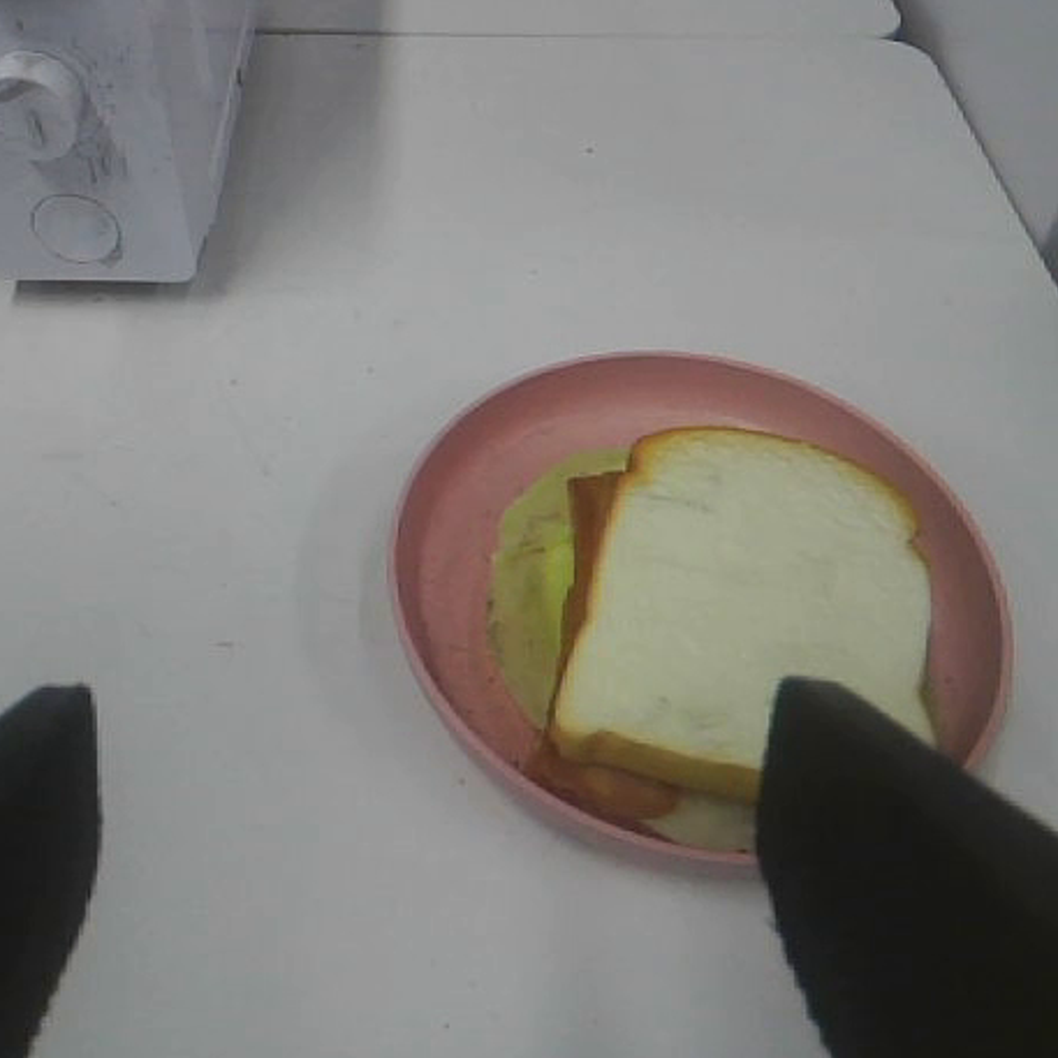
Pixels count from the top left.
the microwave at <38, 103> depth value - 17 inches
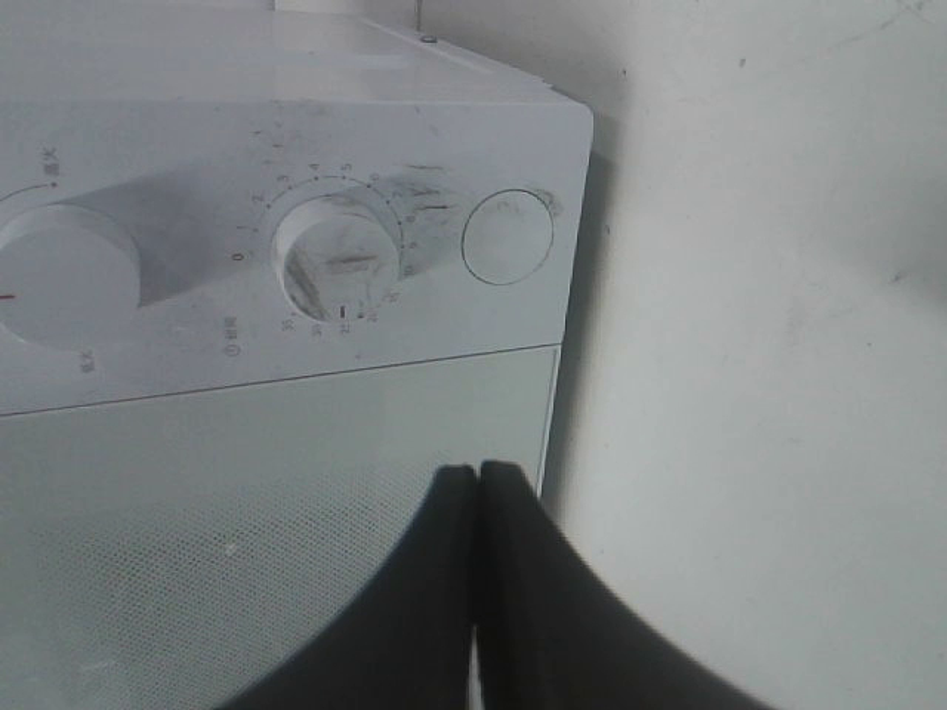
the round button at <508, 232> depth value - 10 inches
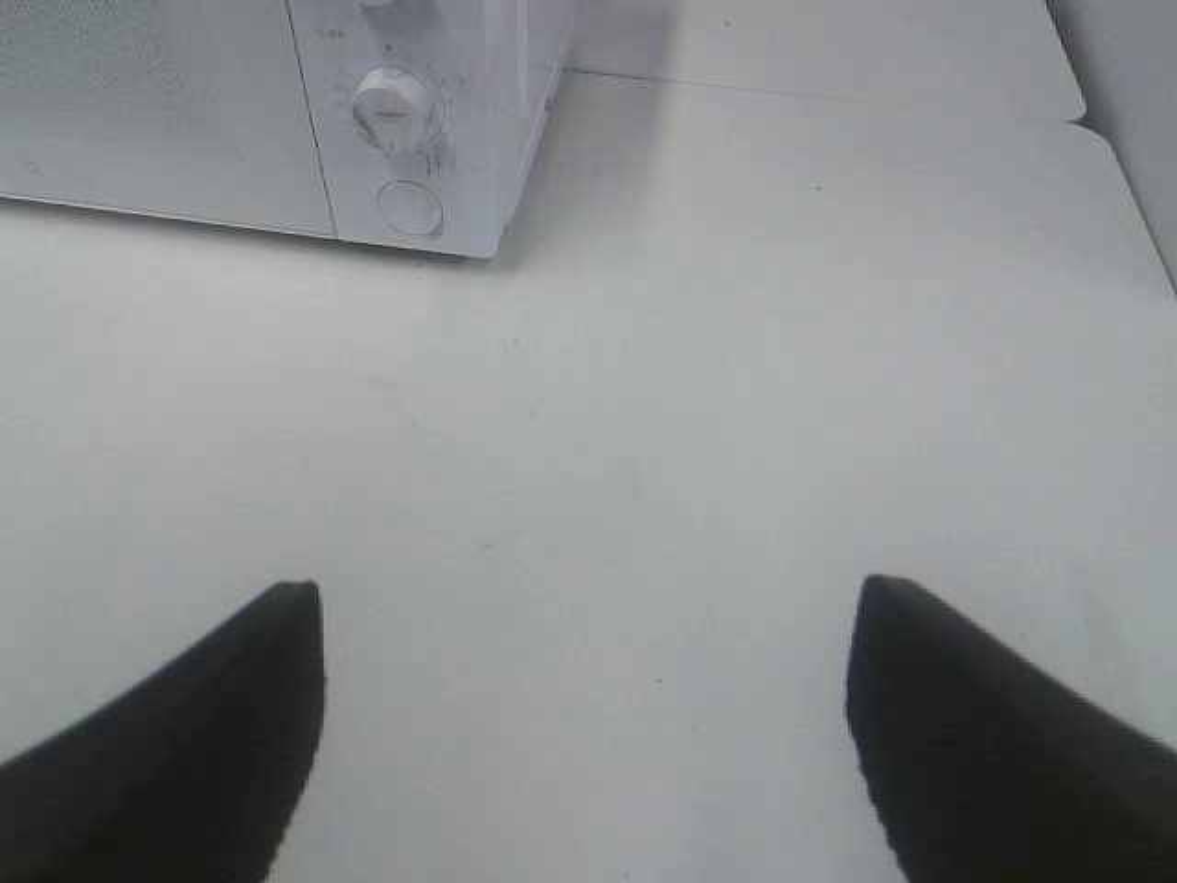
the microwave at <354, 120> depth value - 18 inches
